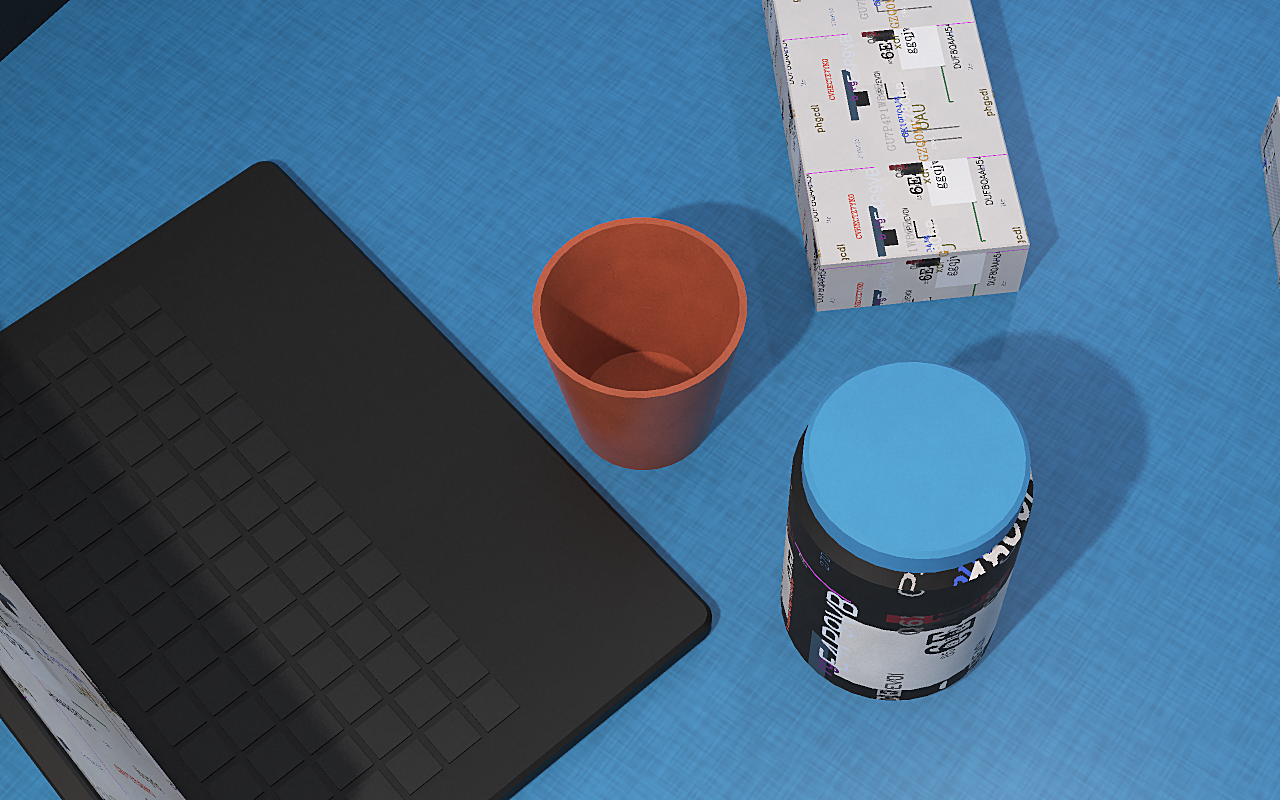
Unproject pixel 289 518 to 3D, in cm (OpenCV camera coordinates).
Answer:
(-14.4, 4.9, 84.0)

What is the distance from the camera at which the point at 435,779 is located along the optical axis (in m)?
0.782

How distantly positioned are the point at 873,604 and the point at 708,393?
123mm

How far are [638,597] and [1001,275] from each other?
0.714ft

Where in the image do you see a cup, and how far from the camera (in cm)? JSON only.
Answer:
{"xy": [640, 336], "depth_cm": 87.9}

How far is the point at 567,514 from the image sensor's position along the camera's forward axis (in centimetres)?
83.8

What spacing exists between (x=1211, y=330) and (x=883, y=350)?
5.63 inches

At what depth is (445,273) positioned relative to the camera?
2.999ft

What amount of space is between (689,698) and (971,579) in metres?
0.146

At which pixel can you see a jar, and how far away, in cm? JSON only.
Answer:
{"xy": [903, 528], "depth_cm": 70.3}

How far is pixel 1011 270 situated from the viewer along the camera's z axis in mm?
886

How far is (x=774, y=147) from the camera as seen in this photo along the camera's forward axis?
94.6cm

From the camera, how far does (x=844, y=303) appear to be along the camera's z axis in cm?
89.5

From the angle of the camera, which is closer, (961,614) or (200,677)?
(961,614)

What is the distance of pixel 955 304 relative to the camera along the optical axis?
90.0 centimetres

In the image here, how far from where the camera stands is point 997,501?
708 millimetres

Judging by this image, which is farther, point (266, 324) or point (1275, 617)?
point (266, 324)

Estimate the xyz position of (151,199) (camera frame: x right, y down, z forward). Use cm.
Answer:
(-22.4, -9.2, 93.8)
